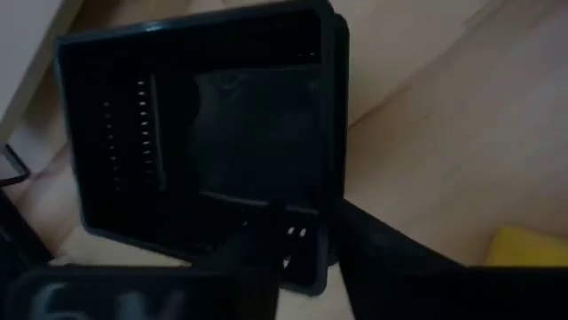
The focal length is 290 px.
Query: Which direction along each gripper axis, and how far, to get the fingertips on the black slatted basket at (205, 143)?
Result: 6.5 cm to the left, 0.1 cm up and 9.1 cm forward
